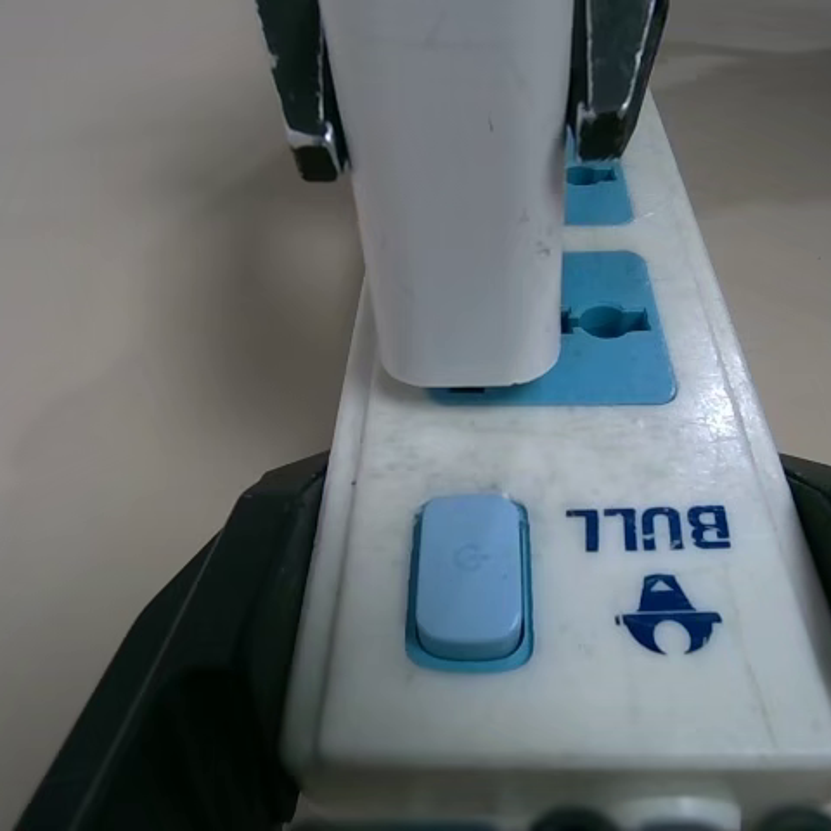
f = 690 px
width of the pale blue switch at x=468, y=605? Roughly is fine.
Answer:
0.01 metres
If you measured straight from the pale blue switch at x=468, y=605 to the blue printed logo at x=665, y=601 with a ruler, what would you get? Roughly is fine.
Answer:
0.02 metres
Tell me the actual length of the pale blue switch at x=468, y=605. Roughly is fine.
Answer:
0.02 metres
